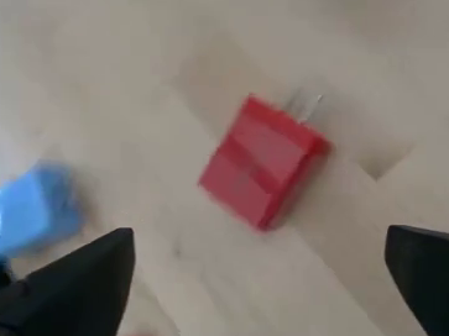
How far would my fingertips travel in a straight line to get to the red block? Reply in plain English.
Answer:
That's about 3.6 inches.
